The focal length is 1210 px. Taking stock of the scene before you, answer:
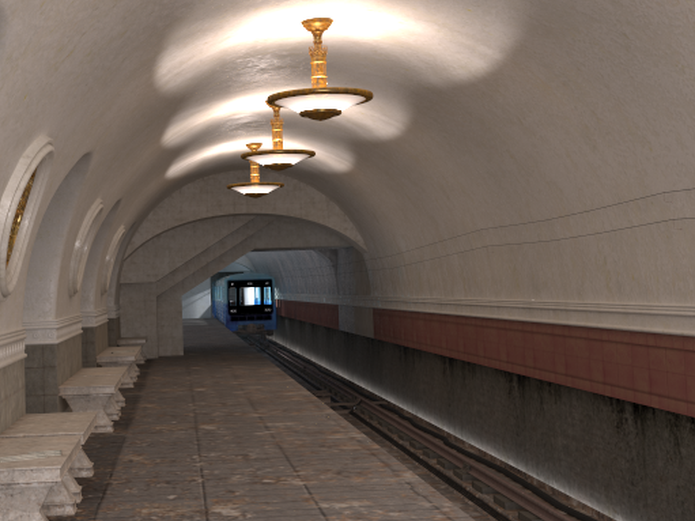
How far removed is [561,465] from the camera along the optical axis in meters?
14.4

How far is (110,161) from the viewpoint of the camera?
13.3 metres

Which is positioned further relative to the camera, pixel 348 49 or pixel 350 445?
pixel 348 49

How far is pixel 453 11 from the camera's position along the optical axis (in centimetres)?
1048

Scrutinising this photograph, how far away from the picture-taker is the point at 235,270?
212 ft

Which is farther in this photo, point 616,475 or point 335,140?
point 335,140

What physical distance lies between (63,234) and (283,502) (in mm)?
5267

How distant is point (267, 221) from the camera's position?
27330mm

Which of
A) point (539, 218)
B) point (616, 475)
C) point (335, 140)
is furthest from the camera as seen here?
point (335, 140)

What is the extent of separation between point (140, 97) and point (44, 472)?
5.35m

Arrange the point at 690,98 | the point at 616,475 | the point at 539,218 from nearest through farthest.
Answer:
the point at 690,98 < the point at 616,475 < the point at 539,218

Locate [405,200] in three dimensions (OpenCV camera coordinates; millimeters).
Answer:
(943, -980, 19750)

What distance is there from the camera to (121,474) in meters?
9.95

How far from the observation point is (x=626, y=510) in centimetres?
1235

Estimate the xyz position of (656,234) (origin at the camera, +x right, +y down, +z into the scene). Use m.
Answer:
(2.68, -0.23, 10.78)

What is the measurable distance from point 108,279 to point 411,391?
6302mm

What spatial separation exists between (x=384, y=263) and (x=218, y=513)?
54.4 ft

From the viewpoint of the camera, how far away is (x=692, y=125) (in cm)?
923

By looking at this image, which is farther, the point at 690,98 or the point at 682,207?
the point at 682,207

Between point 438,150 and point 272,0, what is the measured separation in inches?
232

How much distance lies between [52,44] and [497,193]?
28.5ft

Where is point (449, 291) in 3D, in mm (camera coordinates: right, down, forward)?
(1589, 483, 19178)

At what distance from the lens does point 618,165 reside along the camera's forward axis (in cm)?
1096
